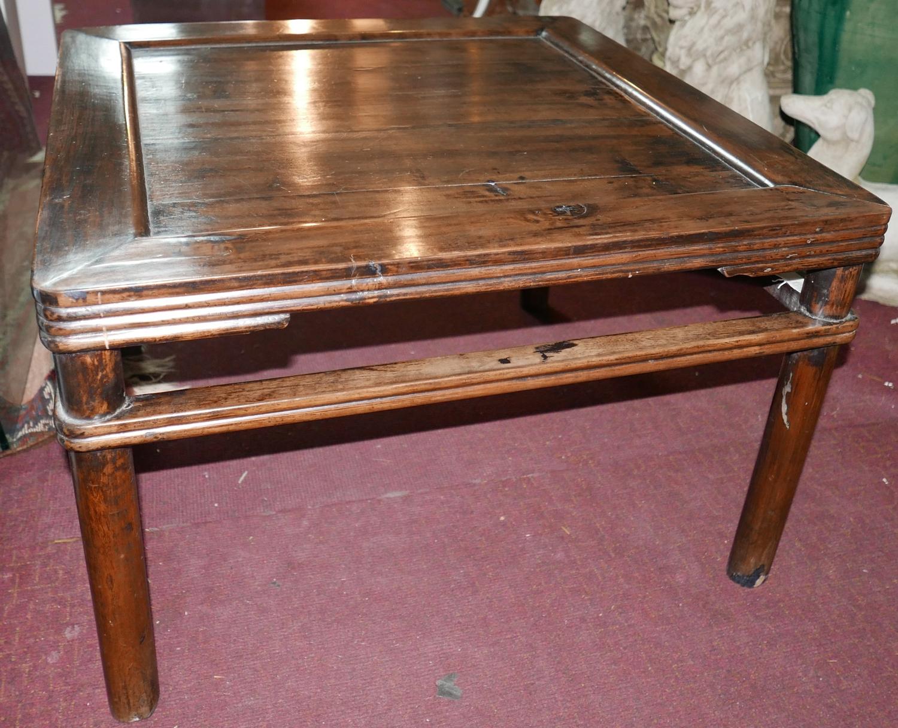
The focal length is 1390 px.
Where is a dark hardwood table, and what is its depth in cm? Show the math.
Pixel: (404, 219)
Endpoints: (39, 263), (882, 206)
Size in pixels = √((882 - 39)² + (263 - 206)²) = 845 px
Actual size ≈ 85.1 cm
Depth = focal length · actual size / size in pixels = 1390 · 85.1 / 845 = 140.0 cm
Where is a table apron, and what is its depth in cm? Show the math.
Pixel: (443, 377)
Endpoints: (61, 431), (853, 323)
Size in pixels = √((853 - 61)² + (431 - 323)²) = 799 px
Actual size ≈ 77.9 cm
Depth = focal length · actual size / size in pixels = 1390 · 77.9 / 799 = 135.5 cm
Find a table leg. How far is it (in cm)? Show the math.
Pixel: (112, 539)
Endpoints: (85, 354), (136, 717)
Size in pixels = √((136 - 85)² + (717 - 354)²) = 367 px
Actual size ≈ 35.0 cm
Depth = focal length · actual size / size in pixels = 1390 · 35.0 / 367 = 132.6 cm
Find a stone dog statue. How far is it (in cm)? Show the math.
Pixel: (837, 127)
Endpoints: (797, 93), (865, 163)
Size in pixels = √((865 - 797)² + (163 - 93)²) = 98 px
Actual size ≈ 15.6 cm
Depth = focal length · actual size / size in pixels = 1390 · 15.6 / 98 = 221.3 cm
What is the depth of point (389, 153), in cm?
148.2
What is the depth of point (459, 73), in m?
1.74
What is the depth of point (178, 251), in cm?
125.5
